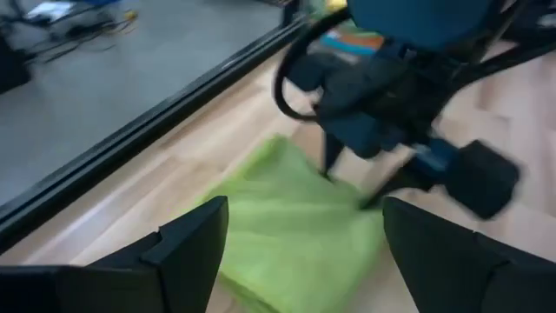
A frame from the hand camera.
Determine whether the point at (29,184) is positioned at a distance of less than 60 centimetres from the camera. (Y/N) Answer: N
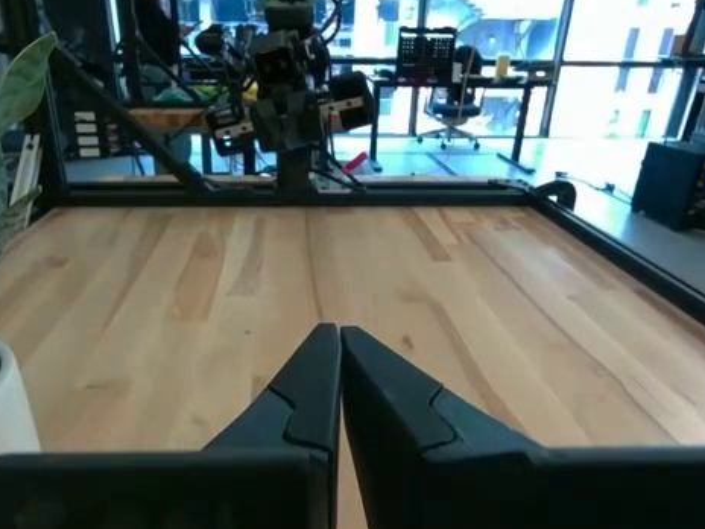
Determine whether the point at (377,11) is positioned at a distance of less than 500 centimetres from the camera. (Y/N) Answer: Y
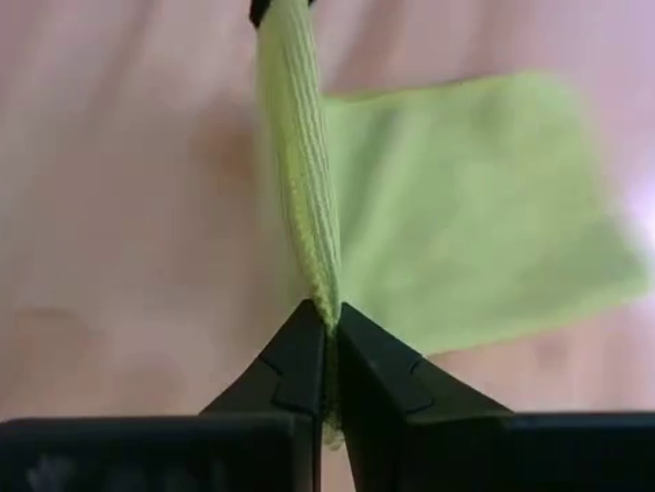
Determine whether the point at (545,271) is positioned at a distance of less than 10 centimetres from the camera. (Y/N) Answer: N
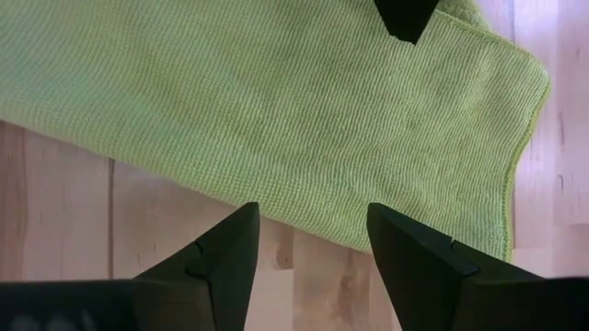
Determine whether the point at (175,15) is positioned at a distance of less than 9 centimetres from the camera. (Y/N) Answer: N
